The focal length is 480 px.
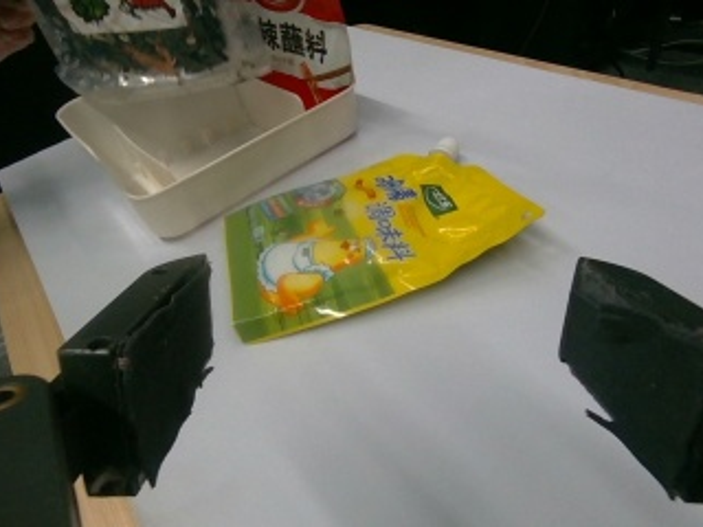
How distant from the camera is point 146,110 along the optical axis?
0.44 metres

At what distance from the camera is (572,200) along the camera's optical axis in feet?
1.11

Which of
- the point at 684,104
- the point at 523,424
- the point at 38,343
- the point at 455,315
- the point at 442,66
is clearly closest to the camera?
the point at 523,424

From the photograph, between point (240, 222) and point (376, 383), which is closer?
point (376, 383)

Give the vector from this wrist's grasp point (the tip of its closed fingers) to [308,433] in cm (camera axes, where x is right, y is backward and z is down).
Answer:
(-2.8, -13.3, 8.1)

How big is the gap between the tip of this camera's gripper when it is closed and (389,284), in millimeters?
181

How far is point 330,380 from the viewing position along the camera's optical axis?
0.27 m

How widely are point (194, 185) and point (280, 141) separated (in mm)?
80

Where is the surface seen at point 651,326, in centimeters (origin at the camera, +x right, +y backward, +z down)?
(4.4, -7.0, 0.9)

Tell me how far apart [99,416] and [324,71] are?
38.8 centimetres

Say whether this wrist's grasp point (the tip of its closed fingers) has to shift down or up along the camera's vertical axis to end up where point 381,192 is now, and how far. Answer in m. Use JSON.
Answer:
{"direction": "up", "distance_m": 0.059}

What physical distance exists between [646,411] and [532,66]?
50.4 cm

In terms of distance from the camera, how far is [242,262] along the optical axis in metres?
0.33

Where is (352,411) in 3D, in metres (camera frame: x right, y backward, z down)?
(0.000, -0.250, 0.078)

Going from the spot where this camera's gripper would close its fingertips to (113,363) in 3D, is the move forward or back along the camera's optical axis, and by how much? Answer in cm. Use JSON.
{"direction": "back", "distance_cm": 5.0}

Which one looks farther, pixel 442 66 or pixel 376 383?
pixel 442 66

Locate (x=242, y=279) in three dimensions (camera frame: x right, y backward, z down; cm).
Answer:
(-7.2, -31.5, 1.1)

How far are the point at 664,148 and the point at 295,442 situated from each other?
13.45 inches

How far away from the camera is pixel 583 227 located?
0.32 metres

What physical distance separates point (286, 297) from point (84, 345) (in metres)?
0.23

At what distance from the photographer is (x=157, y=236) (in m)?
0.39

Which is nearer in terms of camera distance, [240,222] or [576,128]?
[240,222]

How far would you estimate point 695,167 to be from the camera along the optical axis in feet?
1.12

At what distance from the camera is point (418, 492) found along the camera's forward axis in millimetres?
216

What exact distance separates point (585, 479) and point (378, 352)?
11.6cm

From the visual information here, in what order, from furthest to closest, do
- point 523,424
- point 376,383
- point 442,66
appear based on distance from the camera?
point 442,66, point 376,383, point 523,424

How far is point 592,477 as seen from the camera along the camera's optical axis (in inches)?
8.19
